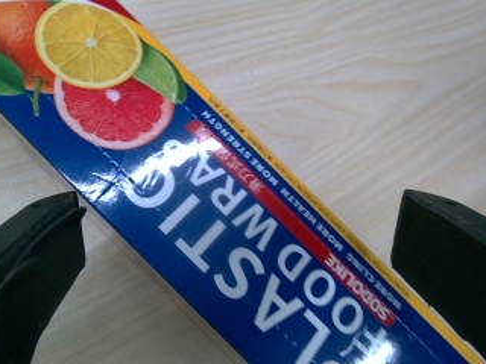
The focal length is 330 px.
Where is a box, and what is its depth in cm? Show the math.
Location: (175, 172)
Opposite edges: (126, 240), (242, 122)
Apparent span = sqrt((242 - 126)^2 + (240 - 122)^2) = 165 px
Physical span ≈ 5.0 cm
Depth = focal length * physical span / apparent span = 330 * 5.0 / 165 = 10.0 cm
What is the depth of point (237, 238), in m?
0.09
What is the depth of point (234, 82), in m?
0.17
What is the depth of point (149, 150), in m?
0.10
